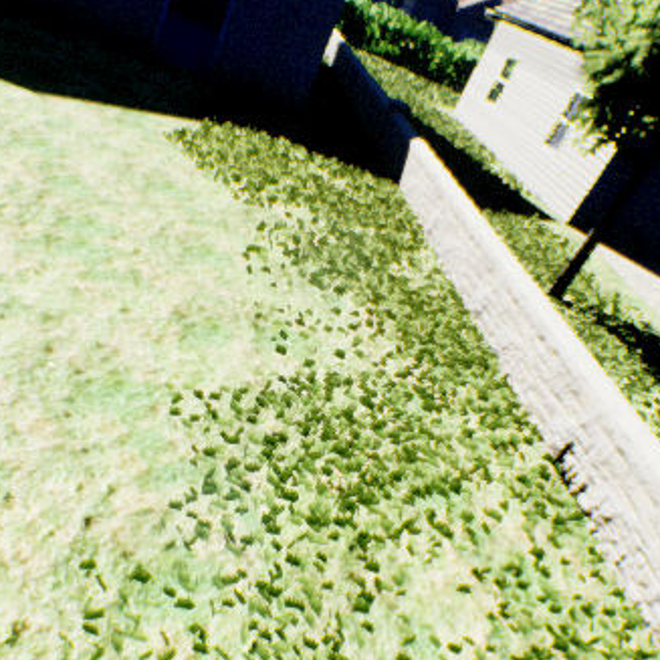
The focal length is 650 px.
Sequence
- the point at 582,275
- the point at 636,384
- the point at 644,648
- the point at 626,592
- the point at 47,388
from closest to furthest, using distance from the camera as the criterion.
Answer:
the point at 47,388 → the point at 644,648 → the point at 626,592 → the point at 636,384 → the point at 582,275

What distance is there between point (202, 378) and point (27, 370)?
4.19 ft

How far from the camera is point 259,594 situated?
11.3 ft

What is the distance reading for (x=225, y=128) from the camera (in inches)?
419

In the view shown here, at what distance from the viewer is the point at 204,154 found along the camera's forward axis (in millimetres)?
9132

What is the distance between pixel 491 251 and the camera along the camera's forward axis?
8.29m

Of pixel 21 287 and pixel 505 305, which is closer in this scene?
pixel 21 287

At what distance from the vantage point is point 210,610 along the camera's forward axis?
10.6 ft

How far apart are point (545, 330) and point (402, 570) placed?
3561 mm

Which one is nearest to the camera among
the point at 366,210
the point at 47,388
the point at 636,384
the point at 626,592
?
the point at 47,388

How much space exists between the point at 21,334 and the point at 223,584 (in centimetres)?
234

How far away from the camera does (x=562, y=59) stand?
1859 centimetres

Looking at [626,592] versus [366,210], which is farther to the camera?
[366,210]

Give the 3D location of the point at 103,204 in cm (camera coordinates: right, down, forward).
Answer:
(-236, -128, 663)

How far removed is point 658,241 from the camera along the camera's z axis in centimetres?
1653

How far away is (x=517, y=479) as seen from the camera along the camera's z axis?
556cm

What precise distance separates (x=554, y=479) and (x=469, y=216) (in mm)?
4477

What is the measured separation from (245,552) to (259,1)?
11839 mm

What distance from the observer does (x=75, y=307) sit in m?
4.93

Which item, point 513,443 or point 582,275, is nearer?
point 513,443

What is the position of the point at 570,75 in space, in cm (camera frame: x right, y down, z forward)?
(619, -656, 1795)

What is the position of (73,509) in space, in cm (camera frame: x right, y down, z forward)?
(-141, 99, 338)

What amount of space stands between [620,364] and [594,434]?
3836 mm
